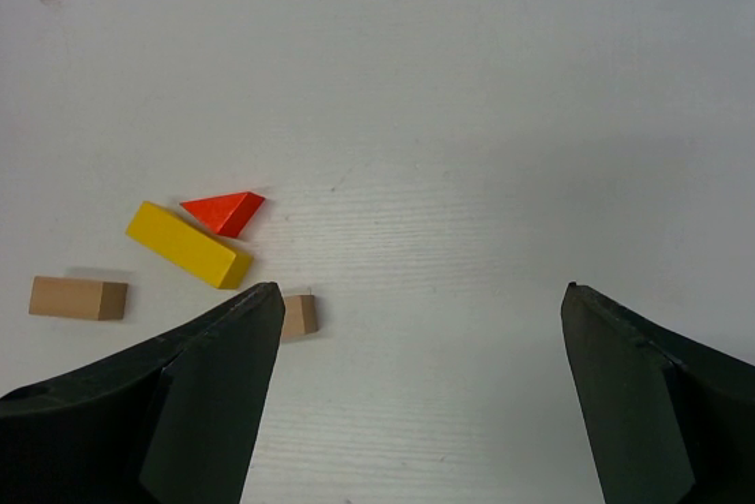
[request] Someone wants to drag the yellow bar at x=215, y=262 to the shorter tan block at x=58, y=297. Do they drag it right or left in the picture?
[reply] Left
[request] At a 40 mm opening, is the yellow bar at x=215, y=262 narrow enough for the gripper fingers? True or false?
[reply] True
[request] Is the shorter tan block at x=58, y=297 under 50 mm across? True or false?
[reply] True
